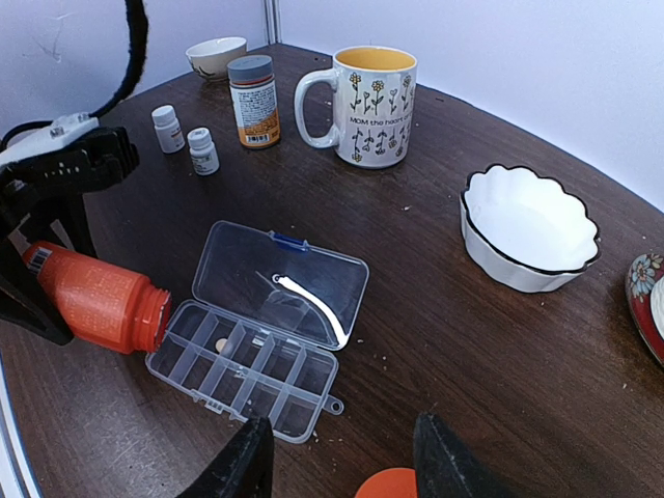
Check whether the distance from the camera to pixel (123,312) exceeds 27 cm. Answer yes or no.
no
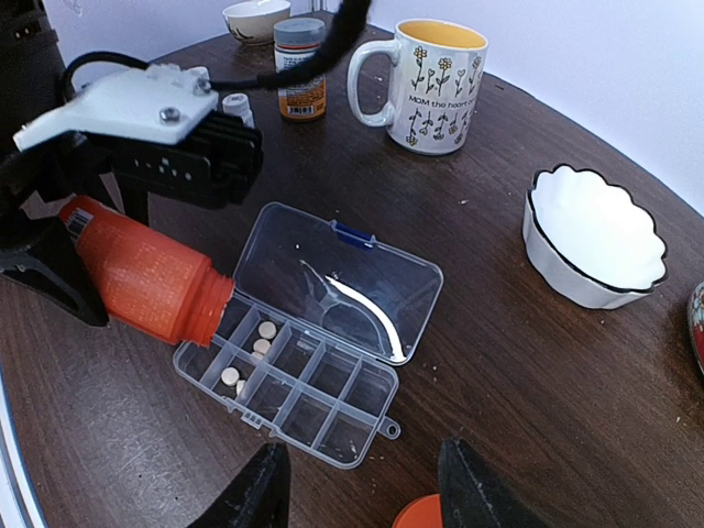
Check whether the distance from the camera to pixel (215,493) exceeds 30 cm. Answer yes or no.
no
